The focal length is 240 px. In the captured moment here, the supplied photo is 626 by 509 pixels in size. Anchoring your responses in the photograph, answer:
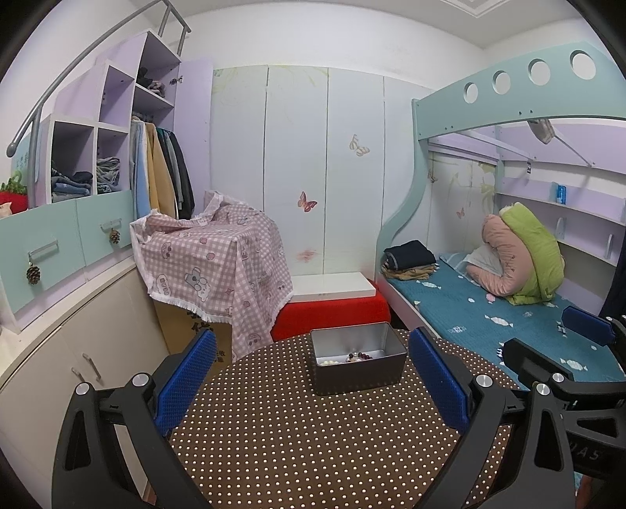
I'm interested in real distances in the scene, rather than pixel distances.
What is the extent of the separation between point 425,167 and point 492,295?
985 mm

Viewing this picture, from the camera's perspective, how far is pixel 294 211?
61.40 inches

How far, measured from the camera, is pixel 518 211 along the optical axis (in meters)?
1.137

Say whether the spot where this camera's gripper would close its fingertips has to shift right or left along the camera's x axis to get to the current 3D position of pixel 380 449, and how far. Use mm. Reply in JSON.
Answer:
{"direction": "right", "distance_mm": 86}

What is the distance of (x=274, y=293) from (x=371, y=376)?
3.359ft

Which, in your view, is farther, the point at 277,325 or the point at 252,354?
the point at 277,325

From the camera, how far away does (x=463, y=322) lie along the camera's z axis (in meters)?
0.977

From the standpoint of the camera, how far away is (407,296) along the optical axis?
1299mm

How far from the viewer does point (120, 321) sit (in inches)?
25.46

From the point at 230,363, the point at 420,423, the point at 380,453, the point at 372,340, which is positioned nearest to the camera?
the point at 380,453

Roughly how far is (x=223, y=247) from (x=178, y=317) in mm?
399

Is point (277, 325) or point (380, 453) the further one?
point (277, 325)

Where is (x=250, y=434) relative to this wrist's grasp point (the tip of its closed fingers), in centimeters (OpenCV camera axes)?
(-8.8, 20.1, 13.3)

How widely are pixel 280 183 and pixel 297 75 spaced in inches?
30.65

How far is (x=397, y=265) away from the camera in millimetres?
1444

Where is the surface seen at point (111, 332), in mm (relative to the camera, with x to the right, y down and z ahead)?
(-695, 237, 584)

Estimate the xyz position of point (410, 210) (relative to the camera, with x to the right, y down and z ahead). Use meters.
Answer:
(0.681, -0.370, 1.610)

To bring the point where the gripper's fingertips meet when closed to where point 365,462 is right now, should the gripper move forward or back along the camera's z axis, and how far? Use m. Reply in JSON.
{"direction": "forward", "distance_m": 0.090}

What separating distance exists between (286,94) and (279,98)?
52 millimetres

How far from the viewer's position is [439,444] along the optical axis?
0.225m

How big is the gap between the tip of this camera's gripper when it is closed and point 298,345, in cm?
36.3

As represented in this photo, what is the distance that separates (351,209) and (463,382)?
5.241ft

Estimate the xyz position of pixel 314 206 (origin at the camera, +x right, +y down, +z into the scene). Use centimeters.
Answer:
(-0.2, -37.1, 156.4)

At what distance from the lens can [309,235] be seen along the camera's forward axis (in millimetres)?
1623

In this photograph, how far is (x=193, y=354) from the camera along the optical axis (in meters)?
0.086

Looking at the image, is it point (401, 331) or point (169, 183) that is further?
point (169, 183)

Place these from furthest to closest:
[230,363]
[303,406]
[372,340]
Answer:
[230,363], [372,340], [303,406]
